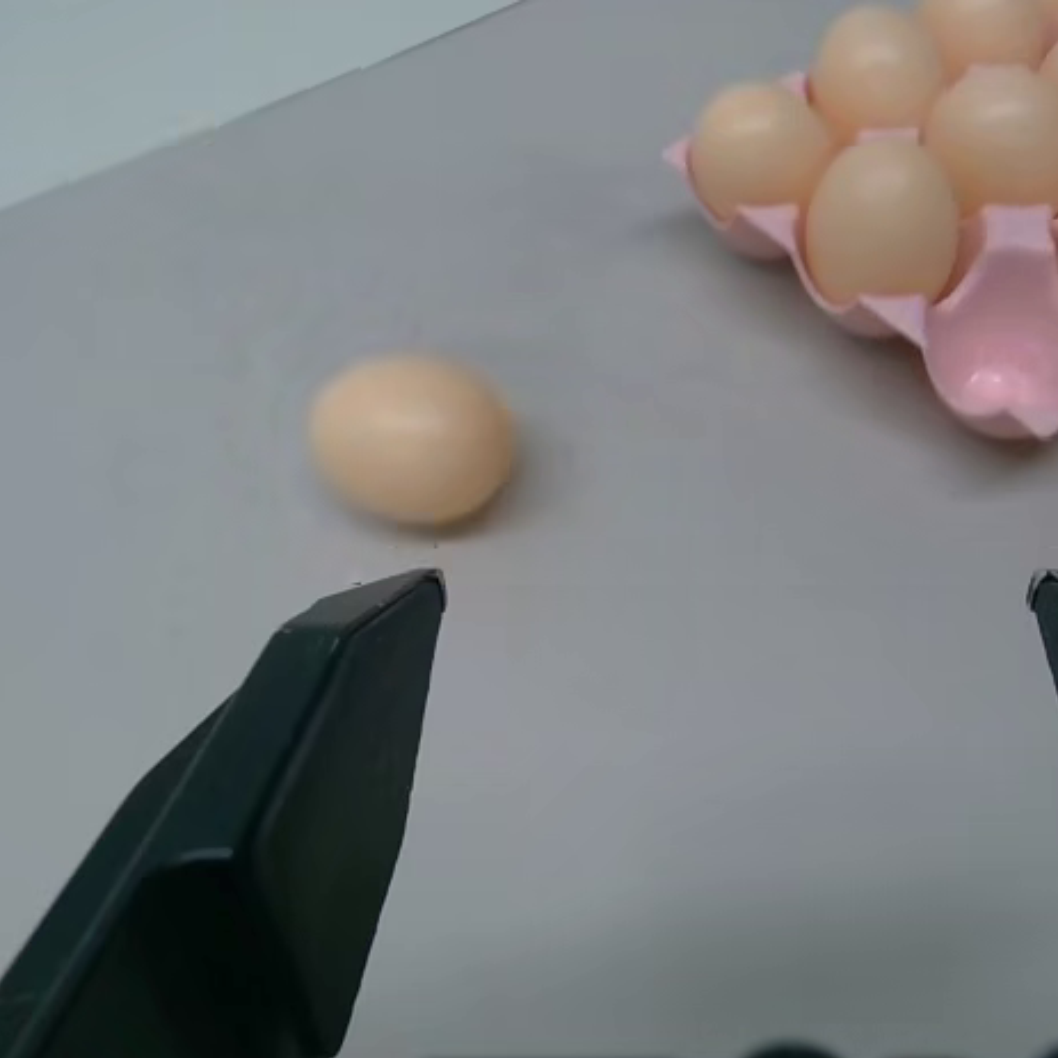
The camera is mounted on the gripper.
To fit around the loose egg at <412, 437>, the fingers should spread 4.5 cm.
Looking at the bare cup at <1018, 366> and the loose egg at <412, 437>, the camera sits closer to the loose egg.
